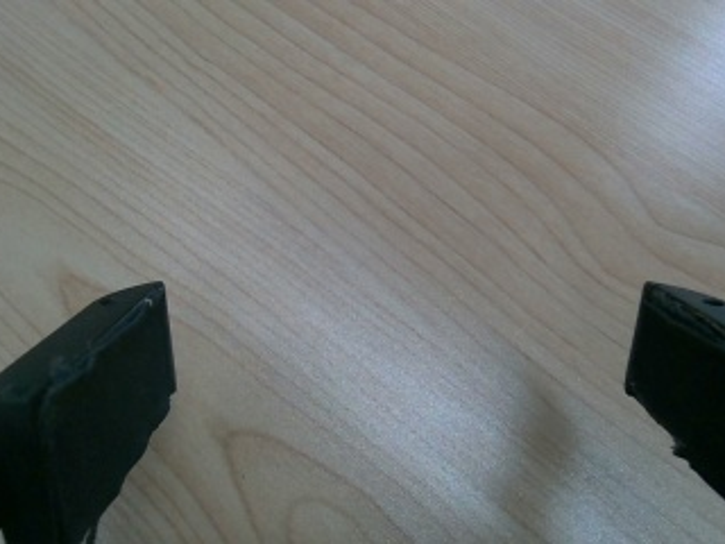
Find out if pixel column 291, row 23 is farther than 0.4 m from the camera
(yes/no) no
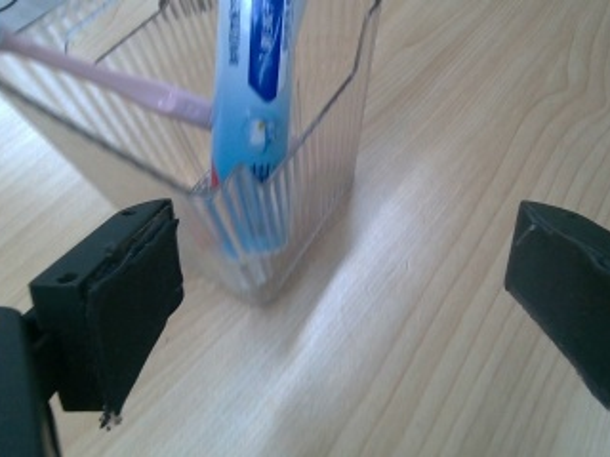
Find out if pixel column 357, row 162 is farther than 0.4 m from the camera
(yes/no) no
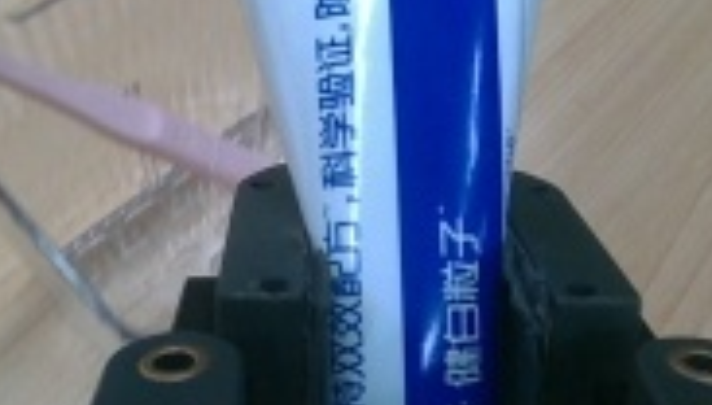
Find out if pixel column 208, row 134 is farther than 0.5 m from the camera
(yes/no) no
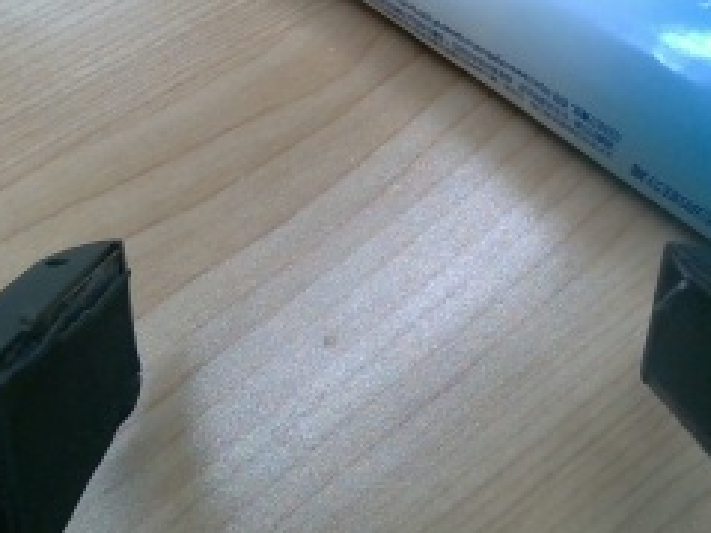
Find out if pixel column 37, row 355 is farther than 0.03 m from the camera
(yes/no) yes
